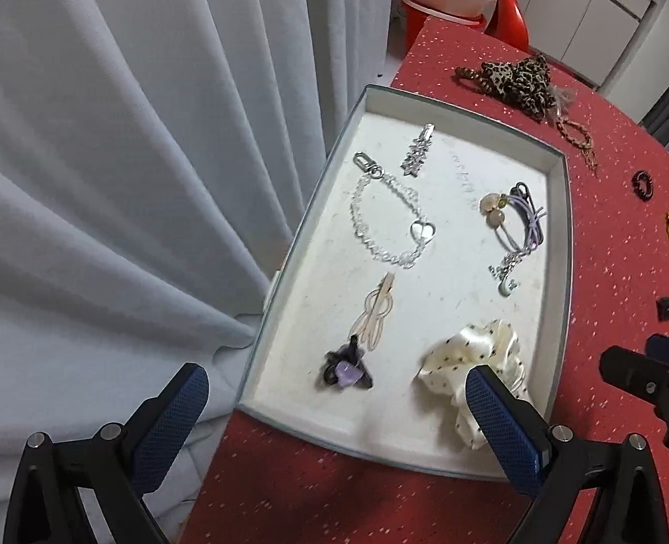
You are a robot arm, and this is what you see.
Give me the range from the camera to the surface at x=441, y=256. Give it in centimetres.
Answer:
Maybe 23.1 centimetres.
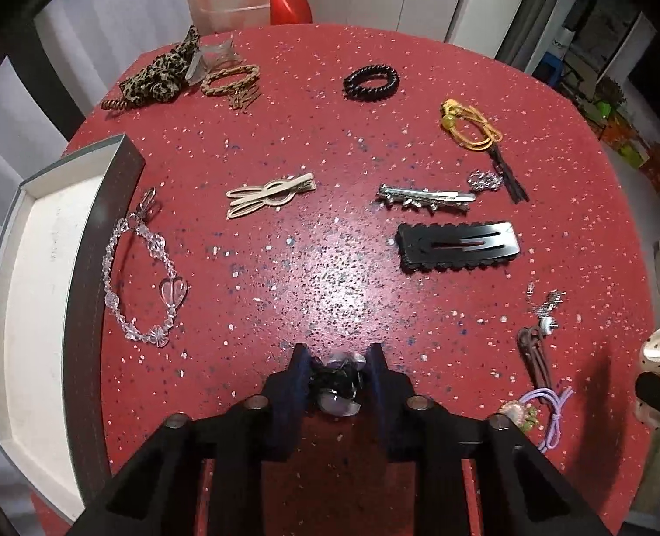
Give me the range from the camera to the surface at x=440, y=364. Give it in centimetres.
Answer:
Maybe 12.9 centimetres.
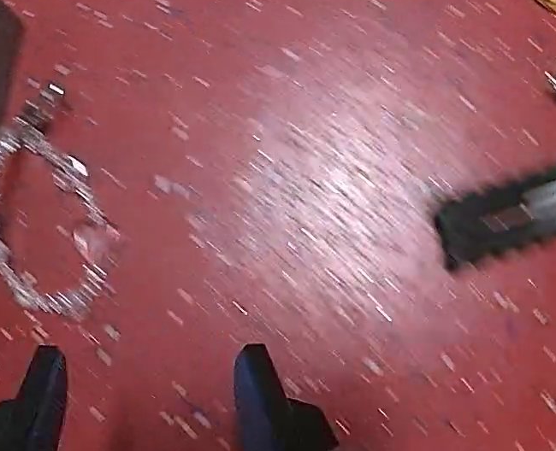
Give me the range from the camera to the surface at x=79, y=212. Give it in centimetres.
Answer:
Maybe 20.6 centimetres.
